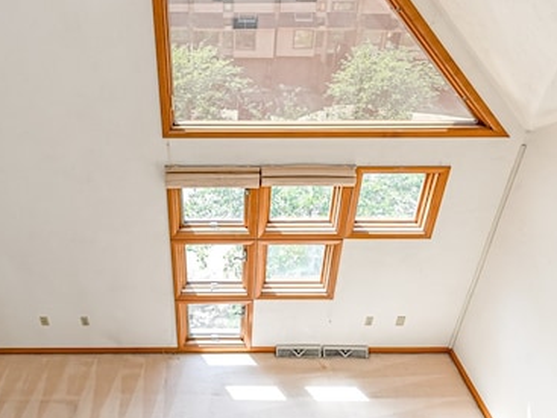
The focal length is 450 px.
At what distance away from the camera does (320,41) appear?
2762 millimetres

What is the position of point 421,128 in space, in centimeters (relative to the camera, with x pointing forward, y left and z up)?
(316, -94, 55)

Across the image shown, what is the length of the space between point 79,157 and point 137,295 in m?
1.32

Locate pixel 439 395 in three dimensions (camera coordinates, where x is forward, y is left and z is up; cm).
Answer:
(395, -130, -154)

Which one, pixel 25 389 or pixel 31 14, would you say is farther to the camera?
pixel 25 389

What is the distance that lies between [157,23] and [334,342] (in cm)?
308

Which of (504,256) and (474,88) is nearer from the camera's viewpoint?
(474,88)

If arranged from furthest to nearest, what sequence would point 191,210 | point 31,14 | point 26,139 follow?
point 191,210
point 26,139
point 31,14

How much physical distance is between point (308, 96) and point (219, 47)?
0.66 m

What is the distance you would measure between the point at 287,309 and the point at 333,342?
584 millimetres

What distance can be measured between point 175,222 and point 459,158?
2.10 m

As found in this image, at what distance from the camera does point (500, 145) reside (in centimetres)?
327

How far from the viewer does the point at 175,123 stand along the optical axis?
296 cm

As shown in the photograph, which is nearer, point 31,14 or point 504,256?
point 31,14

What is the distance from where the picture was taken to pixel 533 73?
2451 millimetres

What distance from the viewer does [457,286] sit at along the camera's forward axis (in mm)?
3976

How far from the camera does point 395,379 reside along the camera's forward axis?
160 inches

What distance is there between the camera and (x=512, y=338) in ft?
11.4

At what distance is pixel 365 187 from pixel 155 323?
83.3 inches

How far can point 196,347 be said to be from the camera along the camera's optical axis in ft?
13.4

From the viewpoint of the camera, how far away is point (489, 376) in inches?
148

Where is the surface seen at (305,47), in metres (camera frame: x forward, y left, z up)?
(2.77, -0.16, 1.00)

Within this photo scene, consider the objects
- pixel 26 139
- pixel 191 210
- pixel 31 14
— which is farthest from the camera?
pixel 191 210
